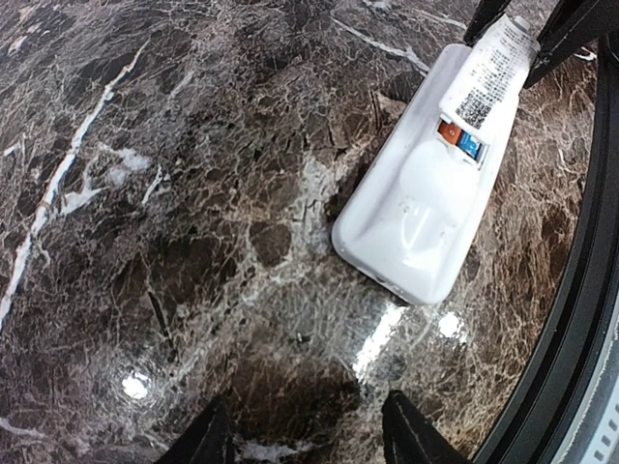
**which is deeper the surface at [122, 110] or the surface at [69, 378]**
the surface at [122, 110]

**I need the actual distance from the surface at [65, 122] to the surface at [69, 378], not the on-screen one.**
111 millimeters

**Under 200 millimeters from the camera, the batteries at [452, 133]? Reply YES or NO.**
YES

